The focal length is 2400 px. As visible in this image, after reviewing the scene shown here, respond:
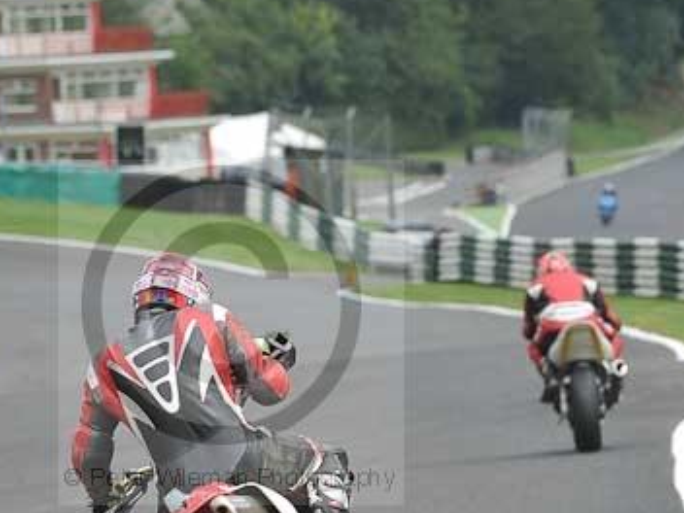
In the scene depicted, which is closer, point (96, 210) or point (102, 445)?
point (102, 445)

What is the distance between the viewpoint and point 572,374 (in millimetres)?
17233

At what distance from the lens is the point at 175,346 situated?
901cm

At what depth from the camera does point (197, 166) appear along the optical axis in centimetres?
7200

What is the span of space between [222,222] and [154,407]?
177 feet

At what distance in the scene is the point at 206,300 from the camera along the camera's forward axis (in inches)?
366

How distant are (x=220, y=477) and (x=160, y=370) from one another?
18.3 inches

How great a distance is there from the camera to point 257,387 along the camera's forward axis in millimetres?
9179

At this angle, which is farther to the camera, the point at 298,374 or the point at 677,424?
the point at 298,374

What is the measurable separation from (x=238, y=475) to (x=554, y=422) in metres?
11.6

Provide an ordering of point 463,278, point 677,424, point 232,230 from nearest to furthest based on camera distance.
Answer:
point 677,424, point 463,278, point 232,230

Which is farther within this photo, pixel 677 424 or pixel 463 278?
pixel 463 278

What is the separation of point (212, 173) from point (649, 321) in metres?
36.7

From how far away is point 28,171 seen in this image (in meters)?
69.1

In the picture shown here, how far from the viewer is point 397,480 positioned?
1620 centimetres

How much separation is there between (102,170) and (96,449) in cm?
6057

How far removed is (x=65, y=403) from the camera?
2591 centimetres

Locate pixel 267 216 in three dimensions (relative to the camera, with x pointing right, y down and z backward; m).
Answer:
(-1.88, -1.00, -60.29)

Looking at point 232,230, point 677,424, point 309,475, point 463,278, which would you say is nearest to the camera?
point 309,475

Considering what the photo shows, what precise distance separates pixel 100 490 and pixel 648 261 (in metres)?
30.0

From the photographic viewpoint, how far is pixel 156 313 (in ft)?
30.1

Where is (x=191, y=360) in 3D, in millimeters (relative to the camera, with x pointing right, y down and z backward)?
(-567, 391, -9007)

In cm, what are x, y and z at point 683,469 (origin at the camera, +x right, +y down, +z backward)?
(226, 141, -1601)
